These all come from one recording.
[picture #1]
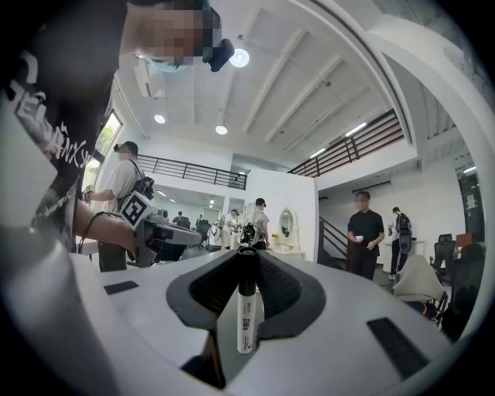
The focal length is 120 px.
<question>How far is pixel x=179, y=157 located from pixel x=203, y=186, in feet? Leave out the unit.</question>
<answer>5.9</answer>
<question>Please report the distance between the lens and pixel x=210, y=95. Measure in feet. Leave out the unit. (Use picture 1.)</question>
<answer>11.4</answer>
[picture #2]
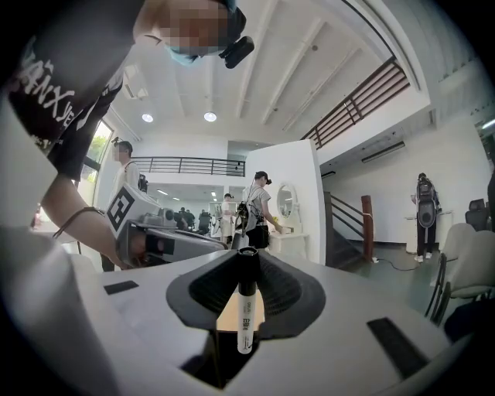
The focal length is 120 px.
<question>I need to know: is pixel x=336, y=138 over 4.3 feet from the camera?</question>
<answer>yep</answer>
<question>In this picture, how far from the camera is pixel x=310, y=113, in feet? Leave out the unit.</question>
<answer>13.9</answer>
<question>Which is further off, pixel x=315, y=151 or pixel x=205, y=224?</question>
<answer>pixel x=205, y=224</answer>
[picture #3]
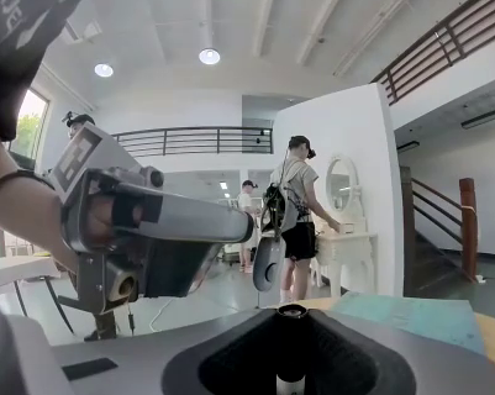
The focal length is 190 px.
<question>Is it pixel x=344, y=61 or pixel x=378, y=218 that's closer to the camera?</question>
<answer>pixel x=378, y=218</answer>
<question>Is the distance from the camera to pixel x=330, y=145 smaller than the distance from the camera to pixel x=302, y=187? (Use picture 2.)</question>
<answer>nope</answer>
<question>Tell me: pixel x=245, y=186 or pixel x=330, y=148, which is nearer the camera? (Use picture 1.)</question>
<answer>pixel x=330, y=148</answer>
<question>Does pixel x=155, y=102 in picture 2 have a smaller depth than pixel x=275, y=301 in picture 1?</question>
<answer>nope</answer>
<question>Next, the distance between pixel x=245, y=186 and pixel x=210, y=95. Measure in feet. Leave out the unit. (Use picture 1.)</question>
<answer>13.2</answer>
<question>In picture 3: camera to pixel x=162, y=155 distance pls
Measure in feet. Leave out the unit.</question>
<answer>16.3</answer>
